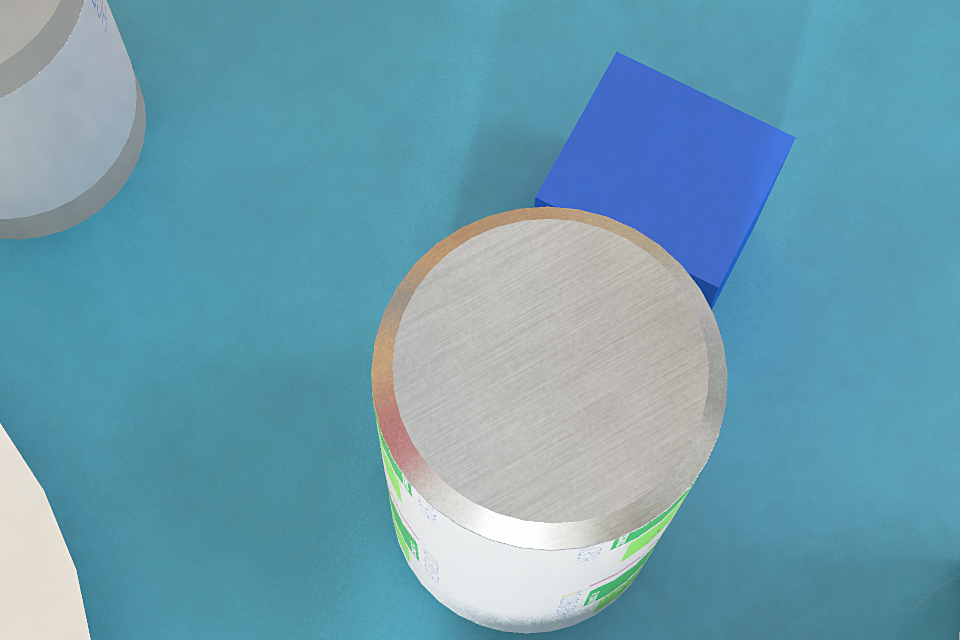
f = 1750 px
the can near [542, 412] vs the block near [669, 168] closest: The can
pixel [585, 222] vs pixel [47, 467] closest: Pixel [585, 222]
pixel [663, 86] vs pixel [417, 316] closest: Pixel [417, 316]
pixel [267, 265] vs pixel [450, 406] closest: Pixel [450, 406]
